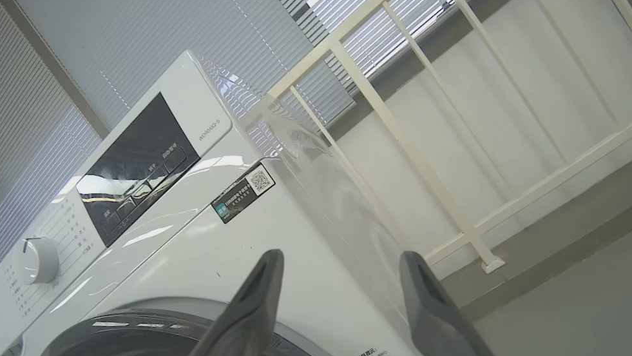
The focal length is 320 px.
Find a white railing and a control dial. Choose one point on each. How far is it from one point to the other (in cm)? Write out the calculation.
White railing: pixel (578, 162), depth ≈ 100.2 cm
Control dial: pixel (37, 254), depth ≈ 33.1 cm
Offset across the image ≈ 112.3 cm
Depth offset = 100.2 - 33.1 = 67.1 cm
Distance = √(offset across the image² + depth offset²) = √(112.3² + 67.1²) = 130.8 cm
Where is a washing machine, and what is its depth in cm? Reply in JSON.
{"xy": [211, 184], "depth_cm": 28.3}
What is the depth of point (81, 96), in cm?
109.4
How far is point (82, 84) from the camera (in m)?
1.082
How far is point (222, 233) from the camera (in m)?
0.288
